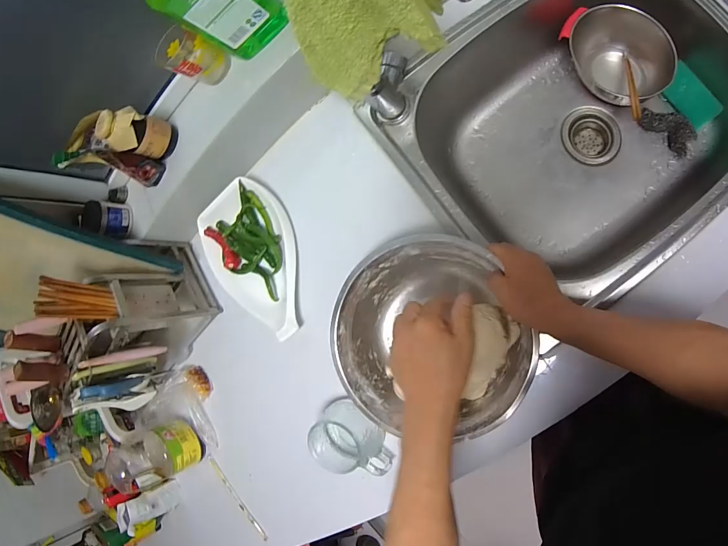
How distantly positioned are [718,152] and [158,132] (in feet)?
3.154

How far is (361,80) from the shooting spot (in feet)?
1.347

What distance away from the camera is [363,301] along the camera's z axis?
0.521m

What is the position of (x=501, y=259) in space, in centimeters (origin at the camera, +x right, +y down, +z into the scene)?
(14.4, -1.5, 39.9)

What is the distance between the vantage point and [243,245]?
25.14 inches

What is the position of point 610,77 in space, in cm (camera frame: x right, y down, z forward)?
(44.4, -37.9, 57.3)

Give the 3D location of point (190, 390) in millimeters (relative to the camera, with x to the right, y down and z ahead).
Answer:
(-350, 225, 705)

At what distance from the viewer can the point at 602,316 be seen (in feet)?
1.024

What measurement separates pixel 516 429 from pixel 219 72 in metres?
0.682

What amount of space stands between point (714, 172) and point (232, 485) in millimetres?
1119

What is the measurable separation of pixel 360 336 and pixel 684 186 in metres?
0.620

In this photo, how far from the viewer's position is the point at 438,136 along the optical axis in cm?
63.7

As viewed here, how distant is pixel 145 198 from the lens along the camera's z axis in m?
0.619

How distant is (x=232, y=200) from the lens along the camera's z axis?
2.067ft

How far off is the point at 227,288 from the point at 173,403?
282 millimetres

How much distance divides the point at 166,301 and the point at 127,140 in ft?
0.860

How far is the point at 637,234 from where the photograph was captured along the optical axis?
0.569 m

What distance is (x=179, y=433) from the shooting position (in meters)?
0.675
